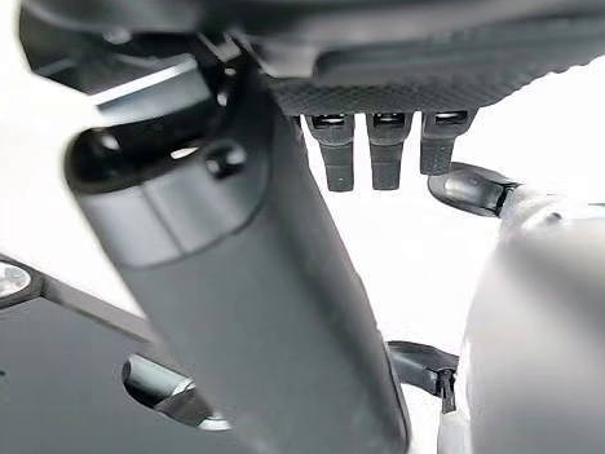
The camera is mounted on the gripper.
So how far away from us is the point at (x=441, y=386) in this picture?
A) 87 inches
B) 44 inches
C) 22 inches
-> C) 22 inches
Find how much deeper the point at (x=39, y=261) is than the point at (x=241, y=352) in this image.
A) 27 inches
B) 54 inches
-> A) 27 inches
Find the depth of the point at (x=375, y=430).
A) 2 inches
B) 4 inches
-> B) 4 inches
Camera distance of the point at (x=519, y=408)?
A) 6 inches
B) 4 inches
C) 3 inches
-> C) 3 inches
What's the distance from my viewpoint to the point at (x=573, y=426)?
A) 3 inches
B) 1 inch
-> A) 3 inches
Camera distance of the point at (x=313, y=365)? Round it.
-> 3 inches
